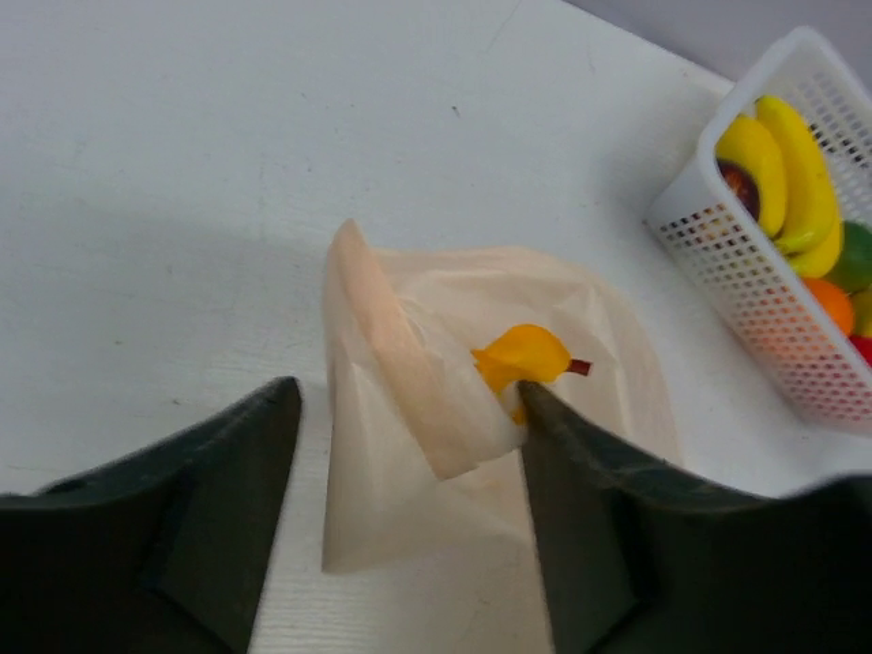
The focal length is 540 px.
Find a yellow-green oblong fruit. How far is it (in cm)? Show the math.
Pixel: (812, 205)
Opposite edges: (789, 105), (809, 249)
Span in pixels = √((809 − 789)² + (249 − 105)²) = 145 px
Physical span ≈ 14.1 cm
Depth = focal length × physical span ÷ span in pixels = 540 × 14.1 ÷ 145 = 52.5 cm
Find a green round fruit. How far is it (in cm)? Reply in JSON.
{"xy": [852, 273], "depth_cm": 52.5}
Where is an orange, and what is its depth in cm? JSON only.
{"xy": [827, 293], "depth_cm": 46.5}
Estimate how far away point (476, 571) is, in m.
0.362
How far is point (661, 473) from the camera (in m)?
0.083
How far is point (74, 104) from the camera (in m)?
0.328
